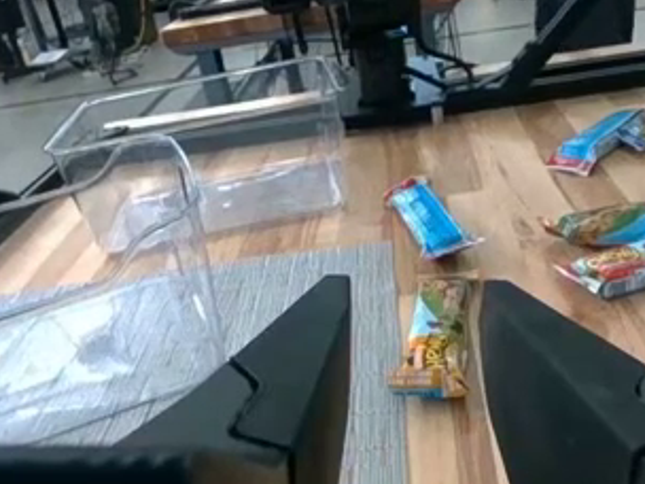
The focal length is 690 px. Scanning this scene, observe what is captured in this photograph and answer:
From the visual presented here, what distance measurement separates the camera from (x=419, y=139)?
70.8 centimetres

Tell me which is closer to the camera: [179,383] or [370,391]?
[370,391]

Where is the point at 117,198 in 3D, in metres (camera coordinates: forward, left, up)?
(0.570, 0.166, 0.036)

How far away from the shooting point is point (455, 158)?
648 millimetres

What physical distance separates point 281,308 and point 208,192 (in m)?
0.177

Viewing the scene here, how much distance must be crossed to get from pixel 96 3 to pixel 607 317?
5.379 metres

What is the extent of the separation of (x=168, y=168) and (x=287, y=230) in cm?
10.8

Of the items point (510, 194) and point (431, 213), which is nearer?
point (431, 213)

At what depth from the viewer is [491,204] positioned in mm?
547

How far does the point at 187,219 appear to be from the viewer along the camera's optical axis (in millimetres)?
582

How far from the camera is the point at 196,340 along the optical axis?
0.459 meters

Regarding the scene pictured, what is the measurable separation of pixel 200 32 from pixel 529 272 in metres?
1.551

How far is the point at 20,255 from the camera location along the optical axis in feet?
2.100

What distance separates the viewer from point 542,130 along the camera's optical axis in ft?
2.187

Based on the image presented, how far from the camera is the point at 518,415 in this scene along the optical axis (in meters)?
0.087

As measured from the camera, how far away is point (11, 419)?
42.0 centimetres

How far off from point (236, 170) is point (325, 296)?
0.636 metres

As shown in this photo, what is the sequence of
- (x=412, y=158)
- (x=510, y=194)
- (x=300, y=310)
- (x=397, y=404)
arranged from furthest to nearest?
1. (x=412, y=158)
2. (x=510, y=194)
3. (x=397, y=404)
4. (x=300, y=310)

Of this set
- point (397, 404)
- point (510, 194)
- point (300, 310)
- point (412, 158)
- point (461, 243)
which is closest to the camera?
point (300, 310)

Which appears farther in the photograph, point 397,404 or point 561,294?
point 561,294

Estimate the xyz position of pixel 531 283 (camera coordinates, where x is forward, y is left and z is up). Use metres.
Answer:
(0.436, -0.135, -0.026)

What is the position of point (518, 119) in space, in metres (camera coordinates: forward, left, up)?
(0.703, -0.206, 0.128)

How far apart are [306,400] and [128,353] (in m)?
0.414
